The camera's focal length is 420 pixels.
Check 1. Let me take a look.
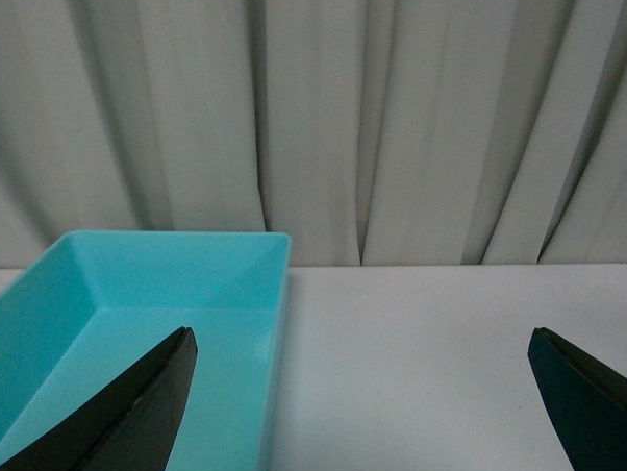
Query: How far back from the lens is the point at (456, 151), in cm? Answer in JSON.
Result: {"value_cm": 47}
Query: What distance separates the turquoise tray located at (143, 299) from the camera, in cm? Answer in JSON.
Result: {"value_cm": 48}
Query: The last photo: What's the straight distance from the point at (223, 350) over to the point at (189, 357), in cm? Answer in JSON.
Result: {"value_cm": 36}
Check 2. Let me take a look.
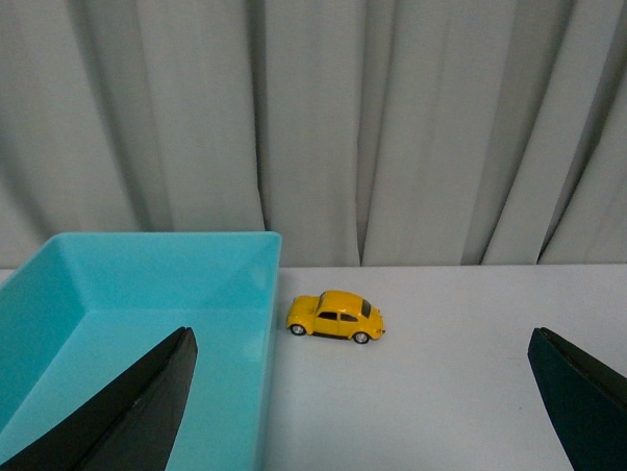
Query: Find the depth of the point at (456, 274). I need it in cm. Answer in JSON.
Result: {"value_cm": 55}
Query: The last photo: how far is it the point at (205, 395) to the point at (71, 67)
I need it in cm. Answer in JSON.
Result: {"value_cm": 34}
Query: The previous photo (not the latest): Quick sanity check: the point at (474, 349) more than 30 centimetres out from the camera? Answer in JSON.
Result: {"value": true}
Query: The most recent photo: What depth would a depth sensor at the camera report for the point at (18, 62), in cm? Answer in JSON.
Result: {"value_cm": 42}
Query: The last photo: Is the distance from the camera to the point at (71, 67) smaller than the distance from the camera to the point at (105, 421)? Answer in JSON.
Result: {"value": false}
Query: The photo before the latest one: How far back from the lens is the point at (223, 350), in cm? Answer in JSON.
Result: {"value_cm": 43}
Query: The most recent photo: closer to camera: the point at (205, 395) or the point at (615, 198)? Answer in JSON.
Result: {"value": "point at (205, 395)"}
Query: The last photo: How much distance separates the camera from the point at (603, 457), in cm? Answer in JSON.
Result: {"value_cm": 8}
